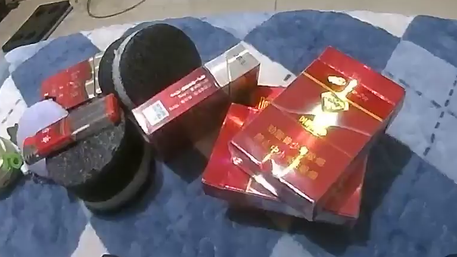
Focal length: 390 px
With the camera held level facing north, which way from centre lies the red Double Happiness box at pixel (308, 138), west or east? east
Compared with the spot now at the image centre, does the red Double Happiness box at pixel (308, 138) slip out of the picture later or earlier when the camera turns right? later
